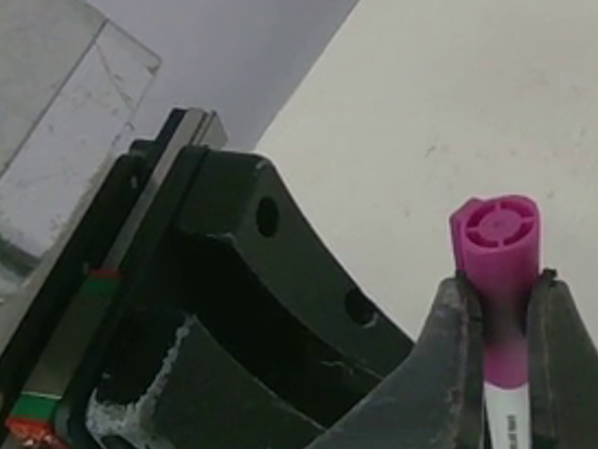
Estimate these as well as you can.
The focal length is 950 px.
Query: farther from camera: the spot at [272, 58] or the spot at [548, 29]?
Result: the spot at [272, 58]
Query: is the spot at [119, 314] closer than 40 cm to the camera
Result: yes
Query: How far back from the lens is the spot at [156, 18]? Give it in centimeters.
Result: 70.2 cm
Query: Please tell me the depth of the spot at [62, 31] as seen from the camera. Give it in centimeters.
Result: 13.1 cm
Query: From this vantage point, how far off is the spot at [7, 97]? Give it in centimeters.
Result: 12.5 cm
